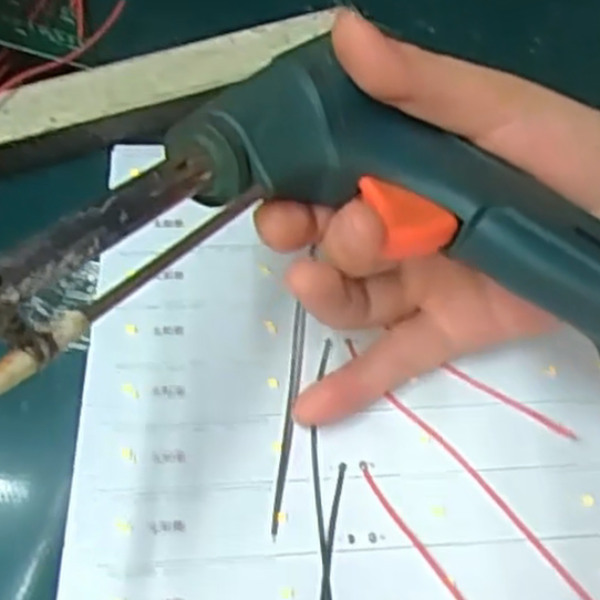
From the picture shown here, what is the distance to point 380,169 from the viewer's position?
0.839ft

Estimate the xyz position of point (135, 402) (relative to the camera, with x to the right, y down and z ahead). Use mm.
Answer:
(-55, 34, 286)

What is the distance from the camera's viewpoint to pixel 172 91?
33.9 cm

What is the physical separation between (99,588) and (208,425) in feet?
0.197

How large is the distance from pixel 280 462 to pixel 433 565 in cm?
5.6

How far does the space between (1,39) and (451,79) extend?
186 mm

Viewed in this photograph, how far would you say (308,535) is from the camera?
26.4 cm

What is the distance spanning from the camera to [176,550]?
26.0 cm

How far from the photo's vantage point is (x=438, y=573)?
258 mm

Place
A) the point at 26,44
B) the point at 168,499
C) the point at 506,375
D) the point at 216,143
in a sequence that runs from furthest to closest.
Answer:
1. the point at 26,44
2. the point at 506,375
3. the point at 168,499
4. the point at 216,143

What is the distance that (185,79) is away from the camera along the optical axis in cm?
34.4

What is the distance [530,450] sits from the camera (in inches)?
11.12

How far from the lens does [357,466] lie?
27.7 cm

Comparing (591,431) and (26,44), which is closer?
(591,431)

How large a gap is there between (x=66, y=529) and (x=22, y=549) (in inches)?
0.54

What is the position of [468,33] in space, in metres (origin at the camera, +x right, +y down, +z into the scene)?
(0.076, -0.121, 0.389)

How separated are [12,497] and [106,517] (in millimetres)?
30

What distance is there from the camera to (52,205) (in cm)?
34.9

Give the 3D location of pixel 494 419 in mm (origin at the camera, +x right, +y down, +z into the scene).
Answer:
(65, 40, 288)

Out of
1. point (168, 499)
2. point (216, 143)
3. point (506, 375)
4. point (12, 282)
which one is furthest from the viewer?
point (506, 375)

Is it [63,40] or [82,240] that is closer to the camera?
[82,240]
